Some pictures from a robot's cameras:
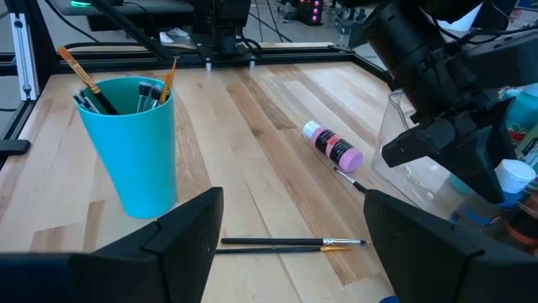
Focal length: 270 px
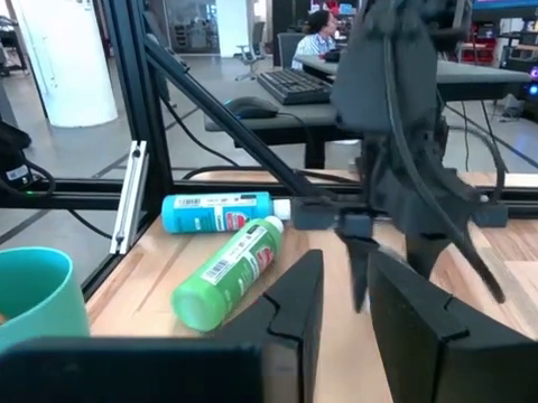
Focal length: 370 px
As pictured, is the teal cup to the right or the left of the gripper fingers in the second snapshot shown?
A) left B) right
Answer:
A)
